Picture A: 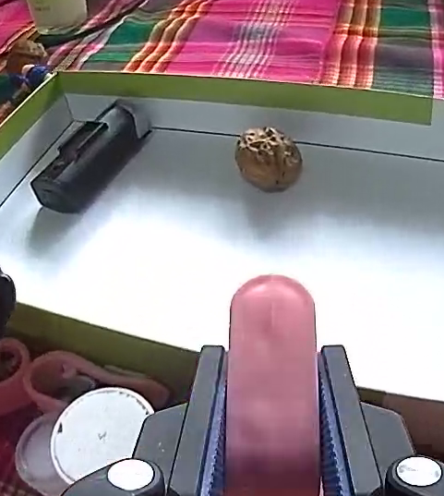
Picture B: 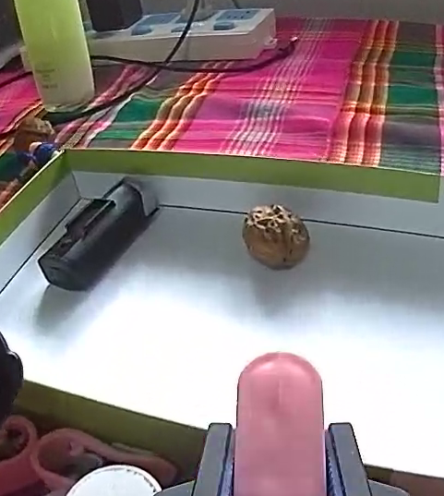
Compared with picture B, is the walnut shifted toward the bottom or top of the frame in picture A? top
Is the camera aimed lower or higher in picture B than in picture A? higher
